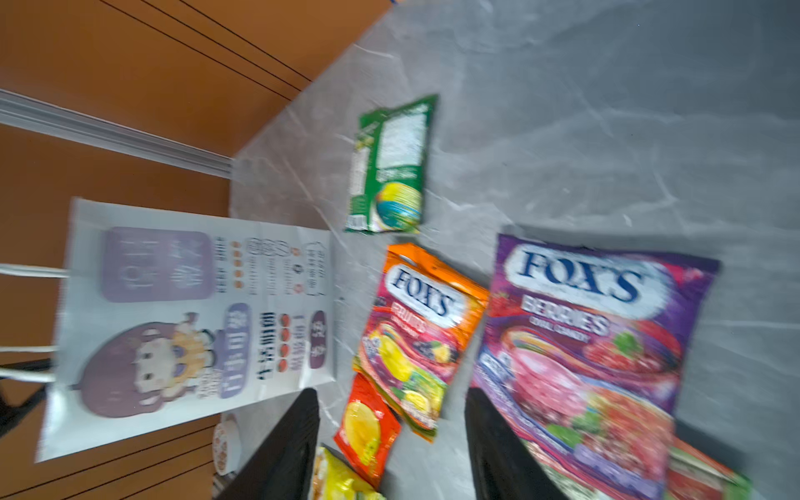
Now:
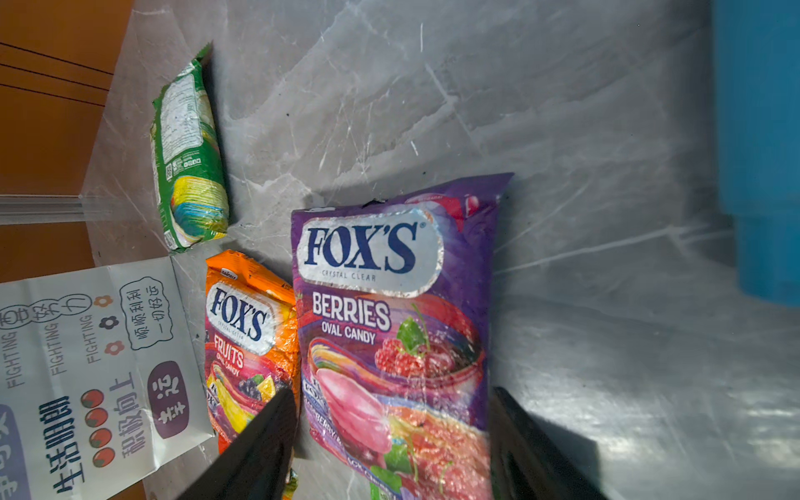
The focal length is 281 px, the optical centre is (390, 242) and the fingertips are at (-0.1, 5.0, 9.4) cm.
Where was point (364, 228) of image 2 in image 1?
[589, 265]
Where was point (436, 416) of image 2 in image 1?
[635, 399]
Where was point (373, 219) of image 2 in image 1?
[597, 261]
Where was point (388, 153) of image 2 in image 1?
[600, 217]
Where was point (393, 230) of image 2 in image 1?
[620, 273]
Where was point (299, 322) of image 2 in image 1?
[492, 312]
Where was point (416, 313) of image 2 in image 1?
[634, 330]
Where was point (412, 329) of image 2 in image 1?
[628, 339]
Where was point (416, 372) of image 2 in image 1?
[623, 367]
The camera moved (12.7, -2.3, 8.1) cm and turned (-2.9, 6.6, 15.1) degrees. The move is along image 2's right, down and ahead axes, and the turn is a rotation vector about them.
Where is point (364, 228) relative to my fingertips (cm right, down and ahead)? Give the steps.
In image 1: (589, 265)
Lens distortion: small
Without the rotation = (589, 265) rotated by (2.9, -6.6, -15.1) degrees = (542, 205)
Parallax in x = 542 - 364 = 178 px
Pixels from centre = 542 - 390 = 152 px
Depth = (focal length · move right - pixels from centre · move ahead) / parallax = (281 · 12.7 - 152 · 8.1) / 178 = (3568.7 - 1231.2) / 178 = 2337.5 / 178 = 13.1 cm
Right of the camera = (x - centre x) · depth / focal length = (364 - 390) · 13.1 / 281 = -1.2 cm
Down from the camera = (y - centre y) · depth / focal length = (228 - 242) · 13.1 / 281 = -0.7 cm
Offset = (right, down, depth) - fingertips = (-1.2, -0.7, 13.1) - (-0.1, 5.0, 9.4) = (-1.1, -5.7, 3.7) cm
If I closed now, would that point be between the fingertips? no
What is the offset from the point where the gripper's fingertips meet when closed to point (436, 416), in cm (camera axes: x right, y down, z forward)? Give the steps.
In image 1: (635, 399)
Lens distortion: small
Without the rotation = (635, 399) rotated by (2.9, -6.6, -15.1) degrees = (605, 311)
Parallax in x = 605 - 436 = 169 px
Pixels from centre = 605 - 390 = 215 px
Depth = (focal length · move right - pixels from centre · move ahead) / parallax = (281 · 12.7 - 215 · 8.1) / 169 = (3568.7 - 1741.5) / 169 = 1827.2 / 169 = 10.8 cm
Right of the camera ≈ 1.8 cm
Down from the camera ≈ 6.3 cm
Offset = (right, down, depth) - fingertips = (1.8, 6.3, 10.8) - (-0.1, 5.0, 9.4) = (1.9, 1.3, 1.4) cm
If I closed now, would that point be between the fingertips? maybe
